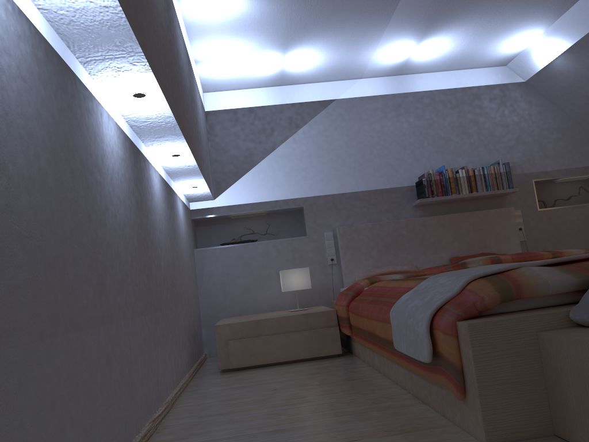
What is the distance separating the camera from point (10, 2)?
1.24 metres

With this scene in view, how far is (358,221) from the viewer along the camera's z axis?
183 inches

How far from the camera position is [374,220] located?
4670mm

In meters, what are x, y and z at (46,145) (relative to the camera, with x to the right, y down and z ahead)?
(-0.66, -0.20, 1.36)

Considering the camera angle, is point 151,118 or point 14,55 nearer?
point 14,55

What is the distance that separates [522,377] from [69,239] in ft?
4.58

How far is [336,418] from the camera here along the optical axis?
201 cm

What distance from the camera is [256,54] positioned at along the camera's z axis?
13.4 ft

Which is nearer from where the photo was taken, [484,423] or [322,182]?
[484,423]

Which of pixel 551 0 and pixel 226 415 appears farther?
pixel 551 0

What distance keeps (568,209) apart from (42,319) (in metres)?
4.83

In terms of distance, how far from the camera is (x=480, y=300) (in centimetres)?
165

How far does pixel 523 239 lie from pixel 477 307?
136 inches

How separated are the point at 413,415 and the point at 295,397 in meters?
0.71

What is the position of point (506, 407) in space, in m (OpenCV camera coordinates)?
(0.63, 0.56, 1.52)

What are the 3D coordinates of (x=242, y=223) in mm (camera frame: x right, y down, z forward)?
(-498, 25, 4881)

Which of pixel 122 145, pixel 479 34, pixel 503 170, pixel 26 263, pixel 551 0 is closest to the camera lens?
pixel 26 263

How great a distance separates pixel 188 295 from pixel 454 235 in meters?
2.41

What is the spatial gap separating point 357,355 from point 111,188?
6.96ft

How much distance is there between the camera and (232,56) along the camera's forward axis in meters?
4.06

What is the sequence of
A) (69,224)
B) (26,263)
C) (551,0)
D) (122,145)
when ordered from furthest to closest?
1. (551,0)
2. (122,145)
3. (69,224)
4. (26,263)

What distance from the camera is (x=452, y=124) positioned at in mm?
4850

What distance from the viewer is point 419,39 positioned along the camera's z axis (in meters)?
4.17
